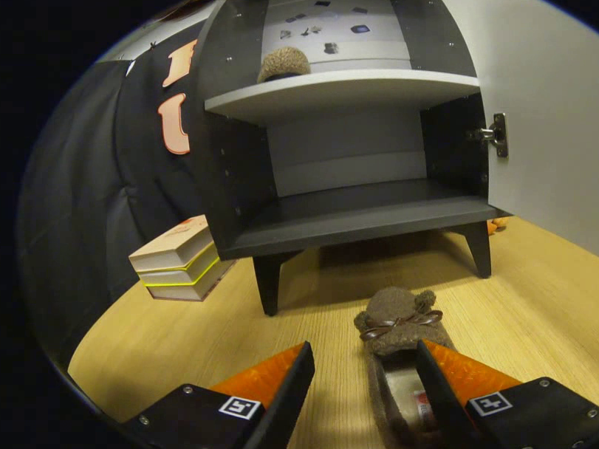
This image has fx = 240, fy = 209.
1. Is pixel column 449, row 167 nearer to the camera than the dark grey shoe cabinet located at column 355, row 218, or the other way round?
The dark grey shoe cabinet located at column 355, row 218.
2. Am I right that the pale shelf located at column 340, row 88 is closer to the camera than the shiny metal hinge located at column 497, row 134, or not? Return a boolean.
False
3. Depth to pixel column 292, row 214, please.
36.5 centimetres.
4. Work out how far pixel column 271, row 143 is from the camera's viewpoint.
49.5 centimetres.
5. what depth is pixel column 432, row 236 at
44.2 centimetres.
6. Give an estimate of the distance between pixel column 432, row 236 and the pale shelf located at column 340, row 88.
37.2 centimetres.
